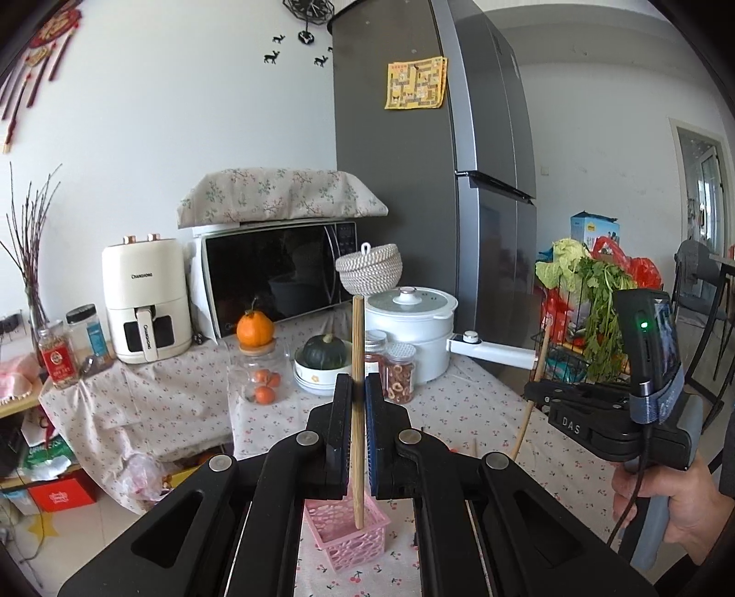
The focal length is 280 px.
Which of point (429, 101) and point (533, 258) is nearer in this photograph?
point (429, 101)

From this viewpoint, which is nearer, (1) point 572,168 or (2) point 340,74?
(2) point 340,74

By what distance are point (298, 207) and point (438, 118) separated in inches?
20.67

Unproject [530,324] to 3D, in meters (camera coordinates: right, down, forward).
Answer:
(1.069, 0.091, 1.527)

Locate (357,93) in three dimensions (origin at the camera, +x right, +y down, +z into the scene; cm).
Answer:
(-0.9, -87.8, 89.6)

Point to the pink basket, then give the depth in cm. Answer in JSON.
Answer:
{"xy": [363, 542], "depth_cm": 22.4}

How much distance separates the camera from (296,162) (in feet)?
3.26

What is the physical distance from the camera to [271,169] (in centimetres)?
60.5

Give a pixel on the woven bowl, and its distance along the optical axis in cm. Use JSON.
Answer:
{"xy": [370, 273], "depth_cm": 67.6}

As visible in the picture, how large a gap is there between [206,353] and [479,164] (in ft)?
3.01

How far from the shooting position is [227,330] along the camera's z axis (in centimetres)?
63.0

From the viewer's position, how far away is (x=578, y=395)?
0.16 metres

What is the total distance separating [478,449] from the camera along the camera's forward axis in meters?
0.42

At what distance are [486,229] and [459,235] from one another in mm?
92

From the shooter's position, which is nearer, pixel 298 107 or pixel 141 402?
pixel 141 402

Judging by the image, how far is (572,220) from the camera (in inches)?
41.73

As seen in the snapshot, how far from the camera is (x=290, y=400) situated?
1.942ft

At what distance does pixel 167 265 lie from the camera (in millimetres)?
560

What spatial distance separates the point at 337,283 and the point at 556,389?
0.70 m
